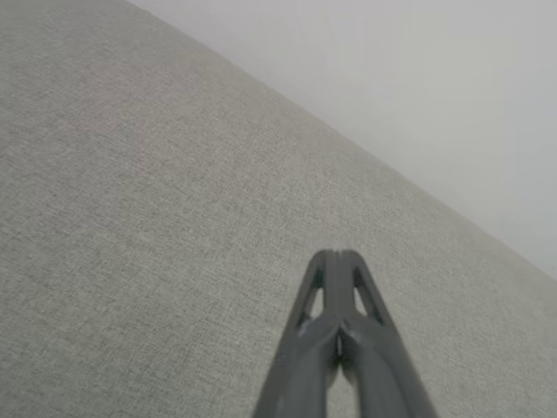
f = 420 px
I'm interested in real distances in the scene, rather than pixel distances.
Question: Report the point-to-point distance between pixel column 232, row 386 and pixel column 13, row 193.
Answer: 13.3 centimeters.

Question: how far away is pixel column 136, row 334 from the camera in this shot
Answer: 18.7 centimeters.

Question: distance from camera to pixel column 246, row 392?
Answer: 18.8 centimeters.

